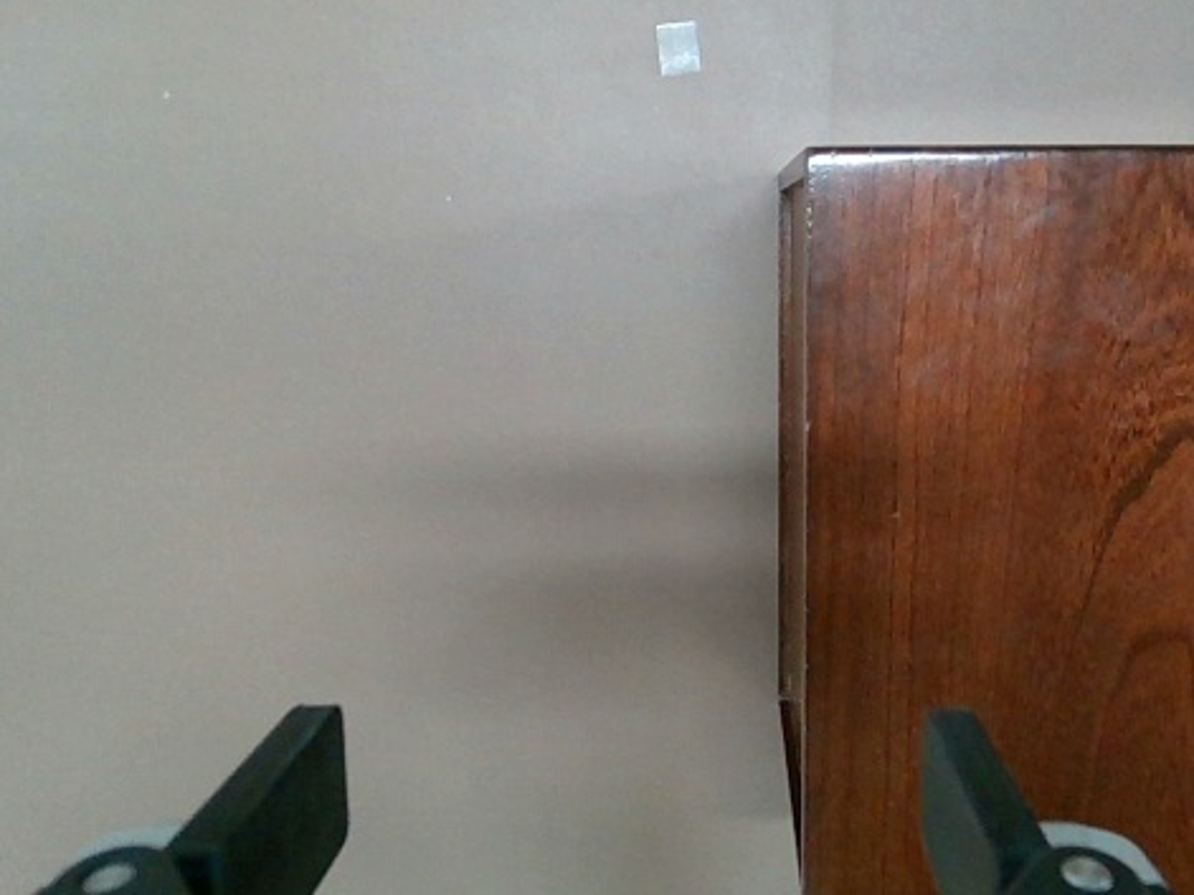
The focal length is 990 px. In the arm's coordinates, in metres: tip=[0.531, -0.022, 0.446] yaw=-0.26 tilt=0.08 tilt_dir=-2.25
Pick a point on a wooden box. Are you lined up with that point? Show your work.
Wooden box: at (1104, 389)
Going straight down, the gripper lands at: (703, 346)
Gap right in the picture ≈ 0.168 m
Gap up in the picture ≈ 0.009 m, ignoring height (the point only appears below the landing spot because of the viewpoint)
Picture right, in the arm's axes = (cos(yaw), sin(yaw)) = (cos(-0.26), sin(-0.26)) = (0.966, -0.257)
Picture up, in the arm's axes = (-sin(yaw), cos(yaw)) = (0.257, 0.966)
Move = gap right * picture right + gap up * picture up = 0.168 * (0.966, -0.257) + 0.009 * (0.257, 0.966) = (0.165, -0.034) m
New position = tip + move = (0.531, -0.022) + (0.165, -0.034) = (0.696, -0.056) m
Distance to move = sqrt(0.165^2 + (-0.034)^2) = 0.168 m
Lined up (within 0.02 m)? 0.168 >= 0.02, so no
